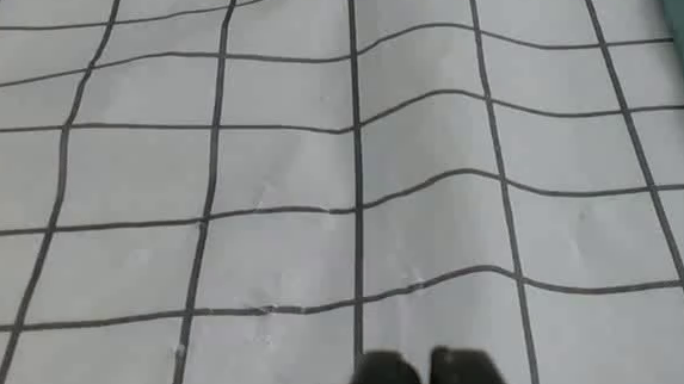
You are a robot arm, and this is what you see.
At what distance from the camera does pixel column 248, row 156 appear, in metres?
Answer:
Around 0.358 metres
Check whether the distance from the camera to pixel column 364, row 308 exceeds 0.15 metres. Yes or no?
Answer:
Yes
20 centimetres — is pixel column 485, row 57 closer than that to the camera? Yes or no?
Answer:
No
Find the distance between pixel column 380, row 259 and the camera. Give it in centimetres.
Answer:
Around 31.6 centimetres
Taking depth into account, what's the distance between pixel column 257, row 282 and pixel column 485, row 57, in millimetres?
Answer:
Around 122 millimetres
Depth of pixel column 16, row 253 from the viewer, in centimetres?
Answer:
Around 33.5 centimetres
